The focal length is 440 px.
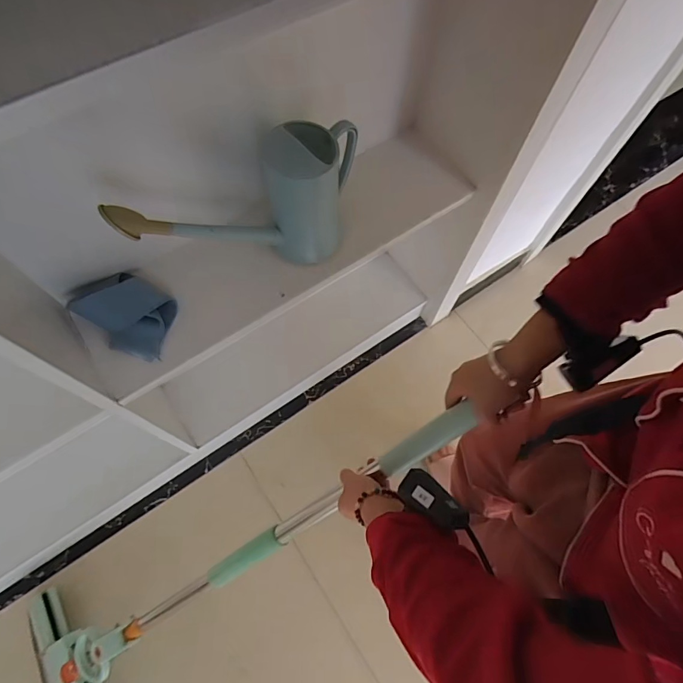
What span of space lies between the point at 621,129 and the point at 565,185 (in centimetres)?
15.7

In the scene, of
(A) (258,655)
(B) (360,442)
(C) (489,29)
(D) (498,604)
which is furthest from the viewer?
(B) (360,442)

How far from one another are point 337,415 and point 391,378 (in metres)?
0.205

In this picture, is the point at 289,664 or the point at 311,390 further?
the point at 311,390

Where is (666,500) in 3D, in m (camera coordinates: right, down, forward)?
(0.160, 0.078, 0.215)

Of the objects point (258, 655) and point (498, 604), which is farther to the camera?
point (258, 655)

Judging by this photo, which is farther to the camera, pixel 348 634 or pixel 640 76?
pixel 348 634

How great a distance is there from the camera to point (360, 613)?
110.1cm

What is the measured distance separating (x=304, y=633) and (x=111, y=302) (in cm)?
90.0

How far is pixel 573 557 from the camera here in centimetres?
38.5

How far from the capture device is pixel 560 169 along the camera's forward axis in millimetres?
986

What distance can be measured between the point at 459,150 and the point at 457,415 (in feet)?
1.994

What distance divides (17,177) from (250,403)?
75.2 cm

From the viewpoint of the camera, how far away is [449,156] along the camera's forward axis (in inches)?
35.53

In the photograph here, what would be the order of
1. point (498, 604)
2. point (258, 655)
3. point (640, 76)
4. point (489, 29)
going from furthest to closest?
point (258, 655) → point (640, 76) → point (489, 29) → point (498, 604)

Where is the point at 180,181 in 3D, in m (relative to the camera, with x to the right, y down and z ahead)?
(-0.264, -0.261, 0.719)

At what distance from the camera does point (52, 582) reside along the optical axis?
107.7 centimetres

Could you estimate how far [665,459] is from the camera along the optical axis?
23.9 centimetres

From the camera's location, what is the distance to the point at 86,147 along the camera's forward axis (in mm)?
583

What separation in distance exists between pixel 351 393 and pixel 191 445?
482mm

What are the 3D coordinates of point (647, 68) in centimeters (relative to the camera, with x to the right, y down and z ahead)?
(57.6, -51.3, 82.5)

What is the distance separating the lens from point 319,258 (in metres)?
0.818

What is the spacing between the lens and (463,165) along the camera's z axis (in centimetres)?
89.9
